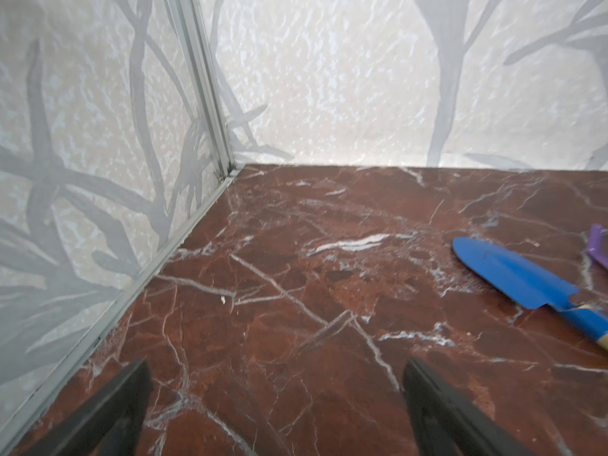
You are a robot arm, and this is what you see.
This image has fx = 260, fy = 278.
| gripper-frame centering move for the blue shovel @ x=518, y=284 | Right by 8 inches, down by 2 inches. |
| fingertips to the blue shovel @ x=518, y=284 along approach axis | 4 inches. |
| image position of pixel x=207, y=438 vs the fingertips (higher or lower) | Lower. |
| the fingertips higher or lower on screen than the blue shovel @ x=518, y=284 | Lower. |
